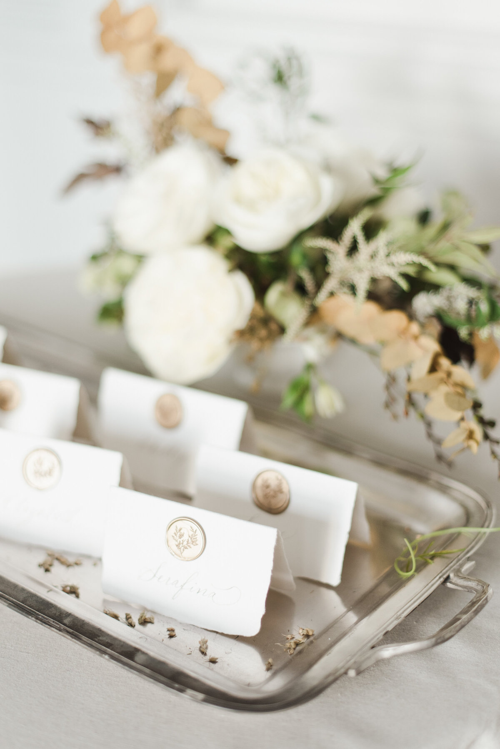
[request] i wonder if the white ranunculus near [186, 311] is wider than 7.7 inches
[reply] No
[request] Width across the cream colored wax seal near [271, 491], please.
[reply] 1.0 inches
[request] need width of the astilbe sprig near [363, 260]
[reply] 2.1 inches
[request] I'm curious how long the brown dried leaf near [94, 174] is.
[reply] 1.9 inches
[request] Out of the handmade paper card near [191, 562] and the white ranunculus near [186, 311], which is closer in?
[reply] The handmade paper card
